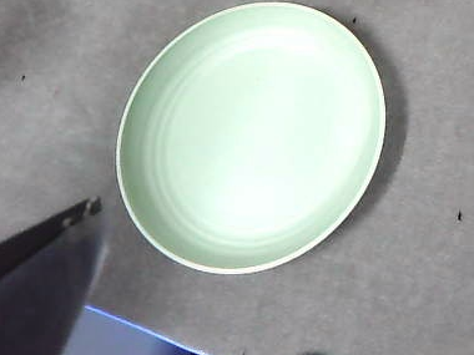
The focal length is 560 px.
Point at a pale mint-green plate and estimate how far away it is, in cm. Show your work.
Location: (253, 133)
Endpoints: (148, 240), (354, 34)
Size in the image = sqrt((354 - 148)**2 + (240 - 34)**2) = 291 px
Physical size ~ 19.8 cm
Distance = focal length * physical size / size in the image = 560 * 19.8 / 291 = 38.1 cm
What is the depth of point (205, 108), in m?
0.43
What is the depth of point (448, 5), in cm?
40.9
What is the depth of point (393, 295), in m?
0.35
